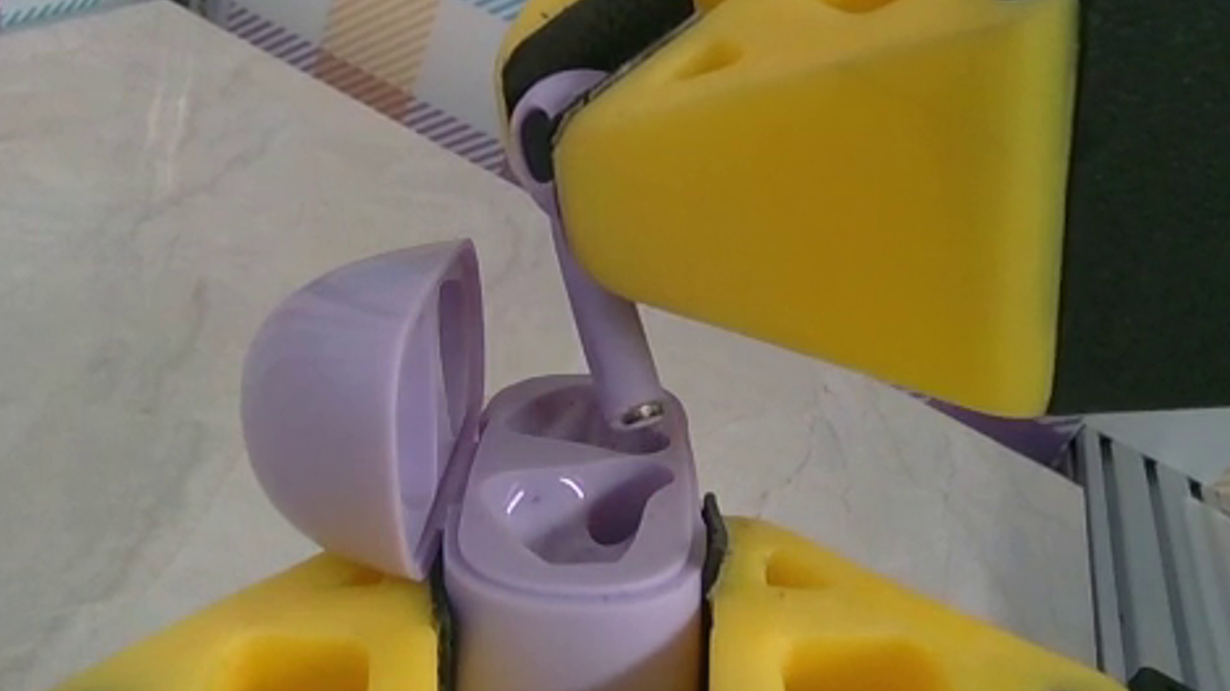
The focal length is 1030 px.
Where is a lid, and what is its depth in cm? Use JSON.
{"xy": [365, 365], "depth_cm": 7.1}
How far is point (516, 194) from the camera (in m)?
0.686
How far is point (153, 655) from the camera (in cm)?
6.4
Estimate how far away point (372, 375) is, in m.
0.071
